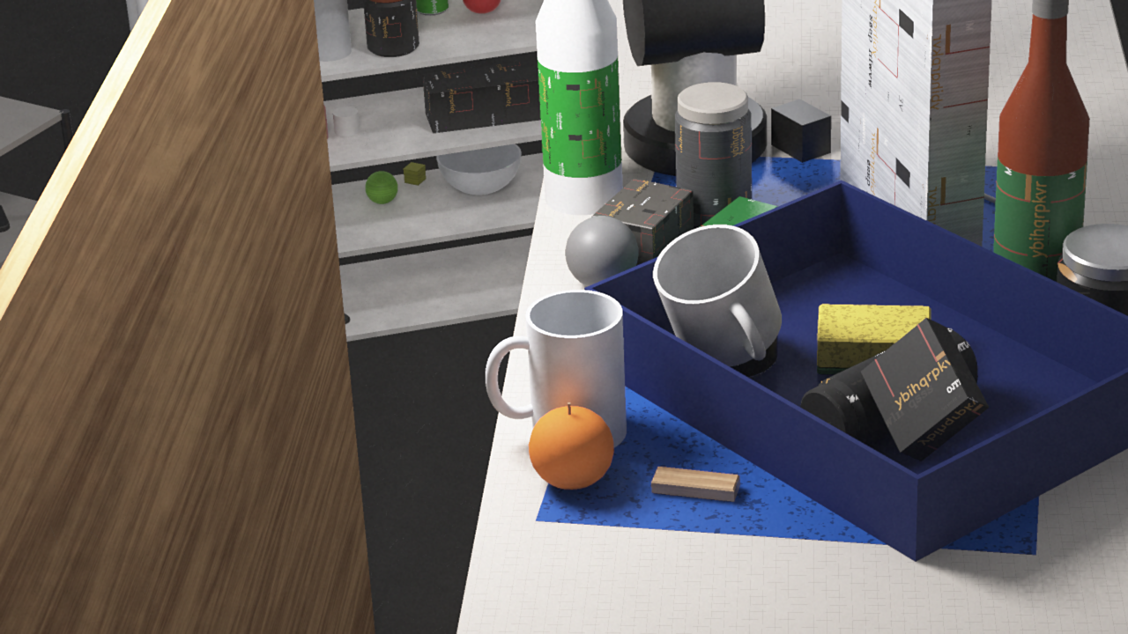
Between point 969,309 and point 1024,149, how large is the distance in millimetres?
167

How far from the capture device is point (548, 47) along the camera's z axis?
244.7cm

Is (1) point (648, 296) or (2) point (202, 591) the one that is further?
(2) point (202, 591)

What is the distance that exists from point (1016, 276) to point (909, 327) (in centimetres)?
10.3

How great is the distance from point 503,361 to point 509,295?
198 millimetres

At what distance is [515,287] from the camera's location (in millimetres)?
4344

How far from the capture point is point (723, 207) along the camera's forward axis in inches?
96.96

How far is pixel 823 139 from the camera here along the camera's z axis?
2.602 m

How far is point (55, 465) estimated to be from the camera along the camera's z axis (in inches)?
78.84

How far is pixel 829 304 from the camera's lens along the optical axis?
7.690ft

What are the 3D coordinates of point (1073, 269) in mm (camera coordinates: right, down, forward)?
(428, -40, 2207)

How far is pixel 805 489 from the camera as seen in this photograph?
2081mm

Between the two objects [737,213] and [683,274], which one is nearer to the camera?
[683,274]

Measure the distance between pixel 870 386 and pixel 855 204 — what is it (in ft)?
1.122

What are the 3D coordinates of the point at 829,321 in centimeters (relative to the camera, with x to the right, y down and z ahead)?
(22.7, 0.4, 224.6)

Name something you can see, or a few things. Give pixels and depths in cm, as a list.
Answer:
- ball (600, 249): 234.9 cm
- block (801, 130): 258.2 cm

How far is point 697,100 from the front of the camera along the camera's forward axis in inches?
95.95
